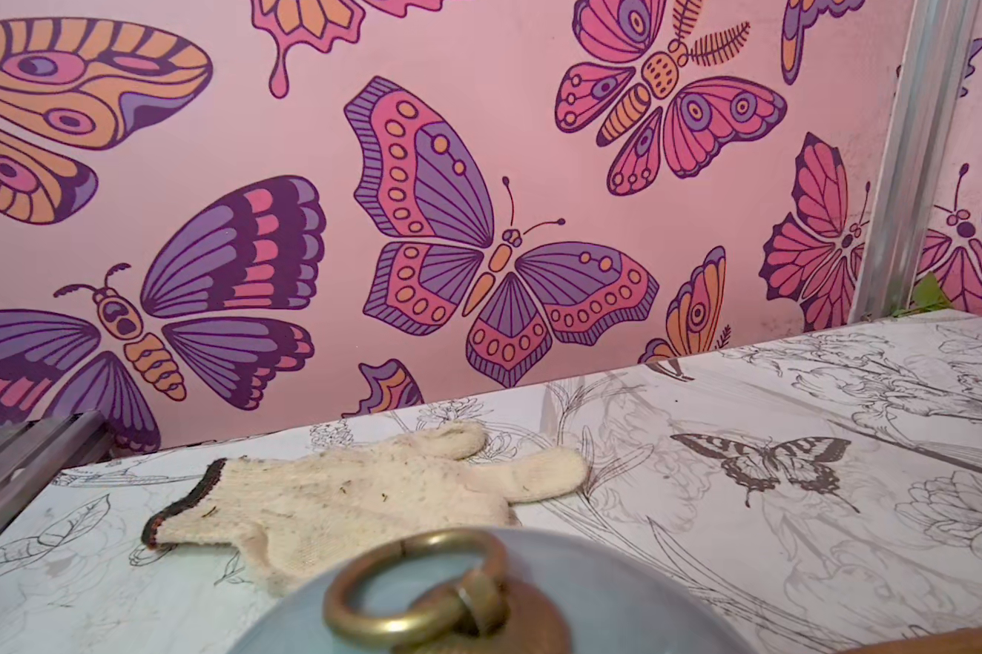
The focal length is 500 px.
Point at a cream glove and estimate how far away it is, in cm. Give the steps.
Position in the image: (365, 497)
Edges: (146, 544), (586, 474)
Apparent span = √((586 - 146)² + (544 - 474)²) = 446 px
Physical span ≈ 21.1 cm
Depth = focal length × physical span / apparent span = 500 × 21.1 / 446 = 23.7 cm
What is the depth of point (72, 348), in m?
0.37
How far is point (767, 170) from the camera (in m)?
0.46
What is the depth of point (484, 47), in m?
0.37
